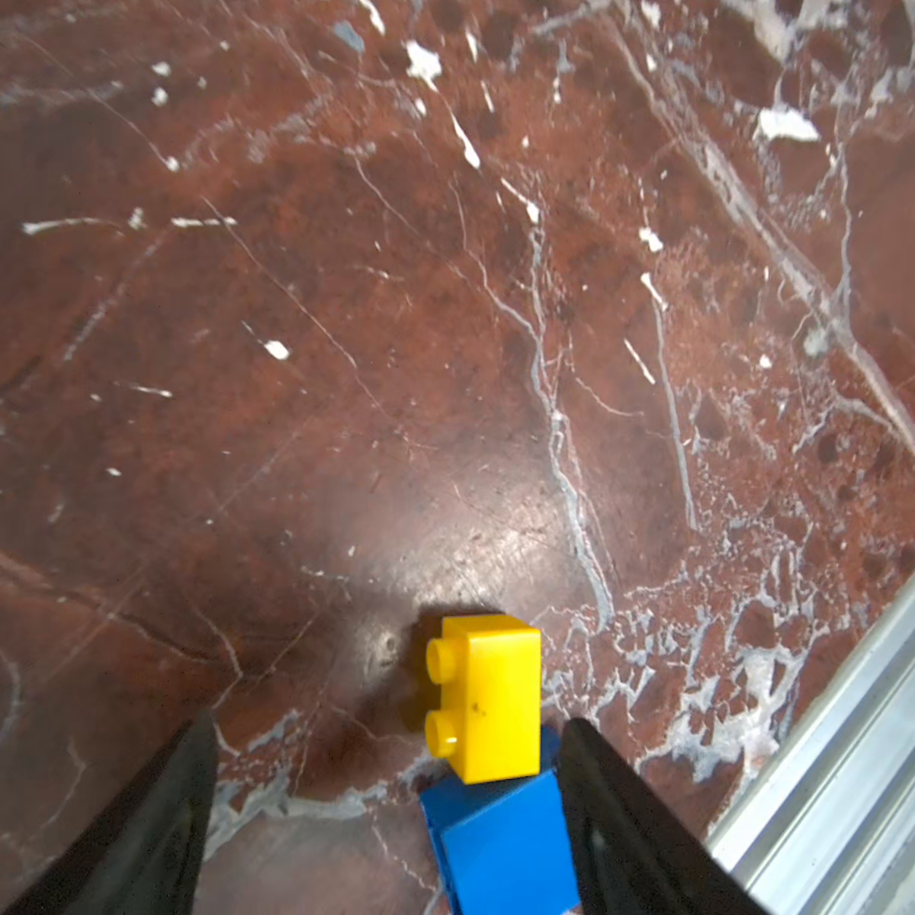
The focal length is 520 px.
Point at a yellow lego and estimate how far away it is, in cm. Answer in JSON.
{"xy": [483, 659], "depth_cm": 11.8}
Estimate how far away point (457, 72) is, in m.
0.14
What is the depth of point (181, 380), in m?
0.12
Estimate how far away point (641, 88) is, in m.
0.16
